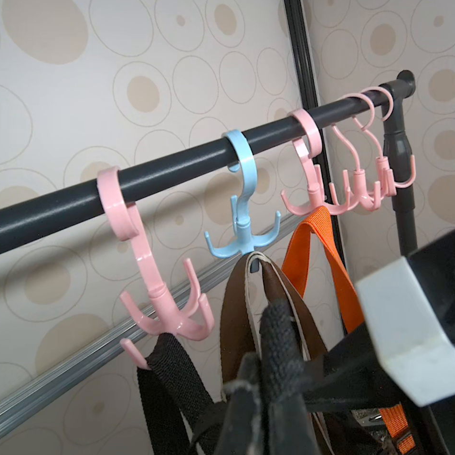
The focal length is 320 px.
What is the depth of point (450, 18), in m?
0.585
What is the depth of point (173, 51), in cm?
59.4
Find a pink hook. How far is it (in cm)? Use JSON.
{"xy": [123, 216], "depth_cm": 16.6}
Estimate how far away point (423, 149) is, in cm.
69.5
